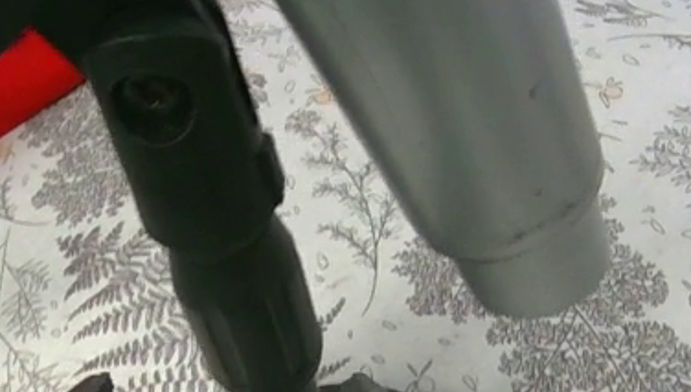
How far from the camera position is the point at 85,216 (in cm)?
37.0

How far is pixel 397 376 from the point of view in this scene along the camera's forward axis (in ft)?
0.927

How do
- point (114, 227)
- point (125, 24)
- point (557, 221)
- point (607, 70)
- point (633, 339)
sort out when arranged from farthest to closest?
1. point (607, 70)
2. point (114, 227)
3. point (633, 339)
4. point (557, 221)
5. point (125, 24)

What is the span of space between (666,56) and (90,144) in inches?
10.86

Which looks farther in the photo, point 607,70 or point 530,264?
point 607,70

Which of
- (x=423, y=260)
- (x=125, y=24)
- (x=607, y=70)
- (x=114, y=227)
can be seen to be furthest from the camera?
(x=607, y=70)

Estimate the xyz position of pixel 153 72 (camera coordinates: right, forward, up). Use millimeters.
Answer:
(-26, 105, 16)

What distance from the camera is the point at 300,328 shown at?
152 mm

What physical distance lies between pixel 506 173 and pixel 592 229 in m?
0.024

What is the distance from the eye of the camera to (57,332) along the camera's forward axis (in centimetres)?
31.9

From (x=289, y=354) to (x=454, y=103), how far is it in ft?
0.217

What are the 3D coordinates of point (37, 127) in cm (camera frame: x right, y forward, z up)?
(-17.1, 42.8, 3.8)

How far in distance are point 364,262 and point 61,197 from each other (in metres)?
0.161

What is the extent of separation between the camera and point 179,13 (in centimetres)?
10.6

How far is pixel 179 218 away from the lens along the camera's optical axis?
123 mm

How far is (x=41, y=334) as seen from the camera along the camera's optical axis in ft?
1.052

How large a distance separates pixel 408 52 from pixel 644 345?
21.1 centimetres

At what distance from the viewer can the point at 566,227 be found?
4.97 inches

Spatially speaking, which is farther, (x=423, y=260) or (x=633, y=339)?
(x=423, y=260)

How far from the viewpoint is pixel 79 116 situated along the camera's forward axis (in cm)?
42.9

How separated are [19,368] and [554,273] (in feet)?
0.820

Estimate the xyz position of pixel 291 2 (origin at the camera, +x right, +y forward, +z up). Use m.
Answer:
(-0.007, 0.101, 0.023)

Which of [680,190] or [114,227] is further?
[114,227]
